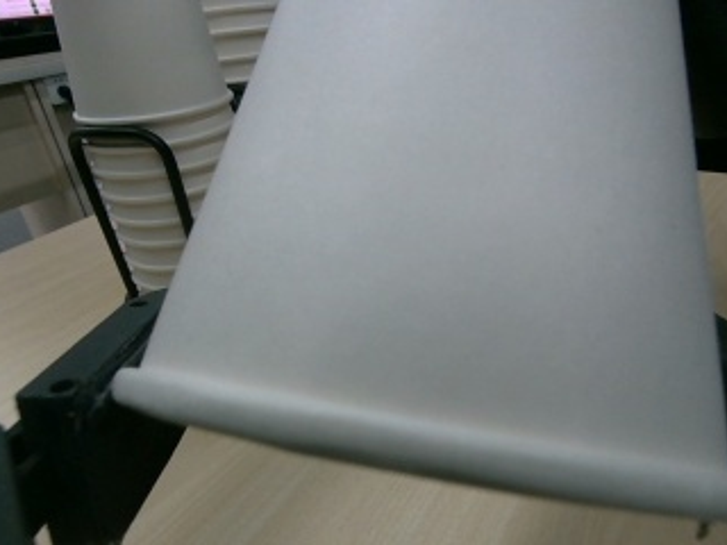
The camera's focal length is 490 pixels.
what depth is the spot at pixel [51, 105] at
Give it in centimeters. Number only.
141.5

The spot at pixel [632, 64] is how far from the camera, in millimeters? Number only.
69

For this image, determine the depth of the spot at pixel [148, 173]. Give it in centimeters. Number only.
25.3

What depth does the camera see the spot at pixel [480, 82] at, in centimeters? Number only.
6.5

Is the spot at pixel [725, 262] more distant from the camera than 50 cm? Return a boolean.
False

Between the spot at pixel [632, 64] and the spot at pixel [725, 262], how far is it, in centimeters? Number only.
31.4

